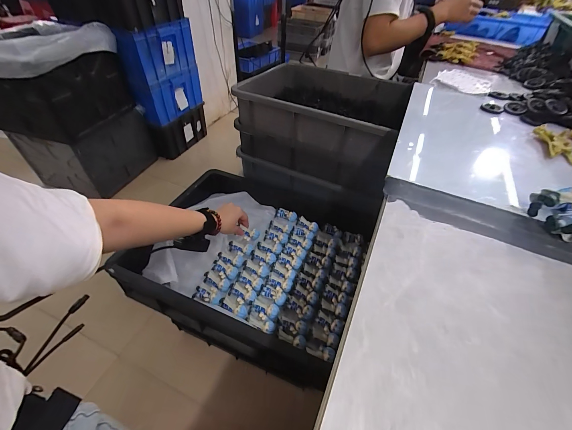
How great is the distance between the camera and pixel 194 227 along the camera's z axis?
50.6cm

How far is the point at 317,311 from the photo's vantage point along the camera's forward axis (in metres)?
0.551

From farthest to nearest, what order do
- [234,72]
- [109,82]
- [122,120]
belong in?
1. [234,72]
2. [122,120]
3. [109,82]

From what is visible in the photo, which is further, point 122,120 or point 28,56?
point 122,120

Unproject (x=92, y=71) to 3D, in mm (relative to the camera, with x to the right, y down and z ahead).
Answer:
(-771, -568, 1036)

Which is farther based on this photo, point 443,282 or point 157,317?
point 157,317

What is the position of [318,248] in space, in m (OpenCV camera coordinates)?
(0.082, 0.086, 0.661)

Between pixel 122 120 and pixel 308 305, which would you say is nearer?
pixel 308 305

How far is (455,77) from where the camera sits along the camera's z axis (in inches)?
24.57

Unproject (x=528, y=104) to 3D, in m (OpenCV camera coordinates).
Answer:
(0.453, -0.206, 0.488)

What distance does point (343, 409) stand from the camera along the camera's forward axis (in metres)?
0.169

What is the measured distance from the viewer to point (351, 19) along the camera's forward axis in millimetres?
890

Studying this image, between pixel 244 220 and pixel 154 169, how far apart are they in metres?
1.116

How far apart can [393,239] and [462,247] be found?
7.1 centimetres

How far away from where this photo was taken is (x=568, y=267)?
25.9cm

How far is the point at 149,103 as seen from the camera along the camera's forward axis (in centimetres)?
130.8

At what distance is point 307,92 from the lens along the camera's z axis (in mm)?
848

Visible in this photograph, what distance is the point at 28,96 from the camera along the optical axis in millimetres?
1003

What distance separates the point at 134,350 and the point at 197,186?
58.6 cm

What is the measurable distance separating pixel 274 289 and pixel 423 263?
376 millimetres

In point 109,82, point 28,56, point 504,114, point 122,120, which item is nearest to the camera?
point 504,114

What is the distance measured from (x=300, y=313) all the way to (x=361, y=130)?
1.345 feet

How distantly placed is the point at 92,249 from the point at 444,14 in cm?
105.0
